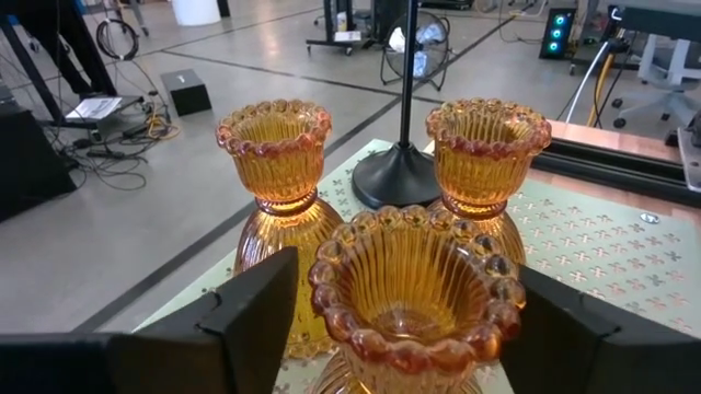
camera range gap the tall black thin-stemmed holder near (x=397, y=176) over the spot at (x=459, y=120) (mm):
98
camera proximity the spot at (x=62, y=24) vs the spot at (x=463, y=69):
spot at (x=62, y=24)
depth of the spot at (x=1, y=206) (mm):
1792
